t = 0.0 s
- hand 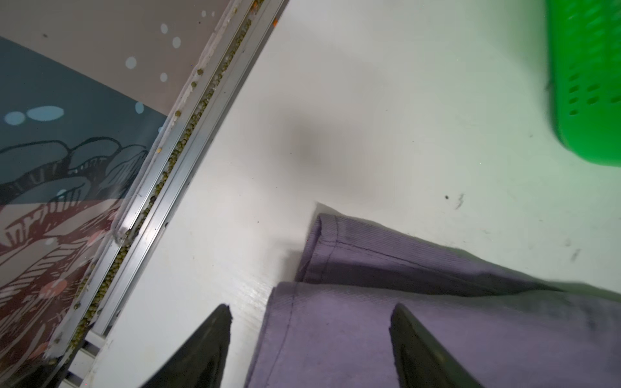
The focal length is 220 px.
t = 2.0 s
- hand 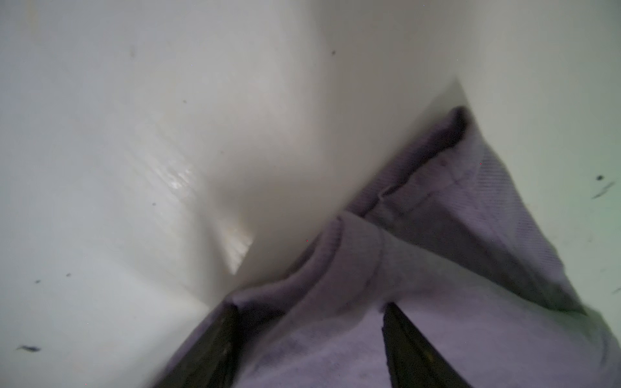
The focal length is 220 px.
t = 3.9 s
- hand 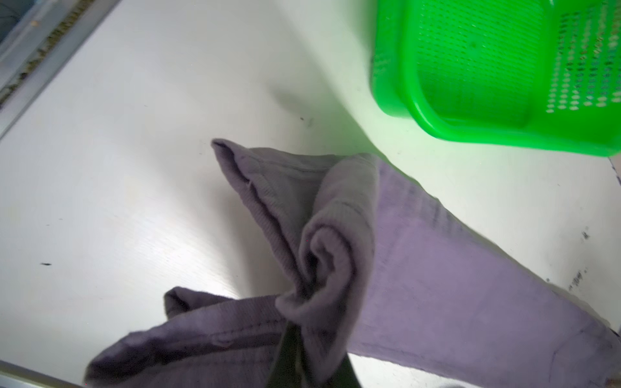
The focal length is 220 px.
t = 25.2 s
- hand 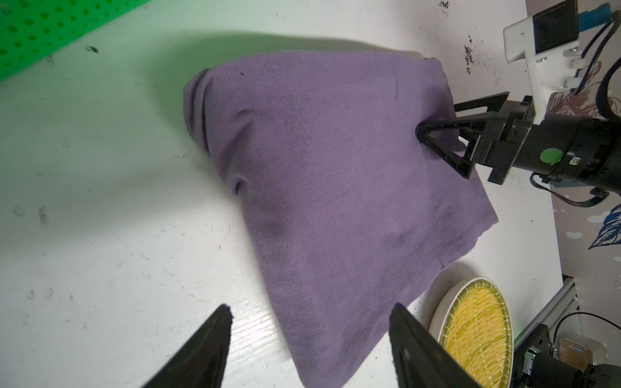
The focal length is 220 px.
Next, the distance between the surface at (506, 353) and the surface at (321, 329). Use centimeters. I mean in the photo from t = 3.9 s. 51.5
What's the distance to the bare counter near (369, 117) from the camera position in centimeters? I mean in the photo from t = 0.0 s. 16.8
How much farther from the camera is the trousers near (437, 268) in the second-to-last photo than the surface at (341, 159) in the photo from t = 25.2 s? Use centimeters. 10.9
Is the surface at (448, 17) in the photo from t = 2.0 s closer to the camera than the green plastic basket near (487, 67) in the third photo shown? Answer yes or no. yes
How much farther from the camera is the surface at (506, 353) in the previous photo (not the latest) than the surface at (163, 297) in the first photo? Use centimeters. 21.5
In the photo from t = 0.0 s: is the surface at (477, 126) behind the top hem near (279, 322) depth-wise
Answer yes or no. yes
